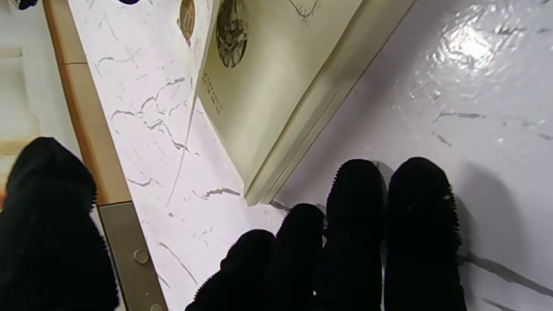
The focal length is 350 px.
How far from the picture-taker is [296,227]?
12.4 centimetres

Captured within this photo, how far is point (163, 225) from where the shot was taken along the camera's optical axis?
352 mm

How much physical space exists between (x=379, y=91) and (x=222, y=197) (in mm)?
140

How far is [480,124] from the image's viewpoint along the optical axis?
10.0 cm

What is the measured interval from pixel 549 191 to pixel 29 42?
3.310 feet

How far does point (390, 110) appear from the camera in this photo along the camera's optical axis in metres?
0.123

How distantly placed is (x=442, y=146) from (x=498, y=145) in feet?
0.051

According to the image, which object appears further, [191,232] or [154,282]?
[154,282]

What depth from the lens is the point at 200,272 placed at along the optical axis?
288 millimetres

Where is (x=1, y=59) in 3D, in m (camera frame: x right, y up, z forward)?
(-0.598, 0.209, 0.744)

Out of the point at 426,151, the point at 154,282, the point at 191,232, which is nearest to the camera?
the point at 426,151

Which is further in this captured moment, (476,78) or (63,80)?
(63,80)

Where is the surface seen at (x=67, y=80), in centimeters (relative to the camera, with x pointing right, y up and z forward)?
(-47.0, 16.7, 77.6)

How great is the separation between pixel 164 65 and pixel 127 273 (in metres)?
0.391

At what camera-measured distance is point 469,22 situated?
10.0 cm

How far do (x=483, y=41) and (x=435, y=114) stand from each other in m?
0.023

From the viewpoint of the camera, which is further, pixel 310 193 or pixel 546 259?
pixel 310 193

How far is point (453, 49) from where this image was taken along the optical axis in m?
0.104

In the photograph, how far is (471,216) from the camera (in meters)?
0.105

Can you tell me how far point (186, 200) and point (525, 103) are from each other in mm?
249

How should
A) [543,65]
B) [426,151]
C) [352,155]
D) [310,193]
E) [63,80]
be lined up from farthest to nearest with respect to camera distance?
[63,80], [310,193], [352,155], [426,151], [543,65]

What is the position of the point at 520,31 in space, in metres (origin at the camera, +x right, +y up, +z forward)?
(0.060, 0.030, 0.090)

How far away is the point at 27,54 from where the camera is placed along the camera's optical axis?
2.566 ft
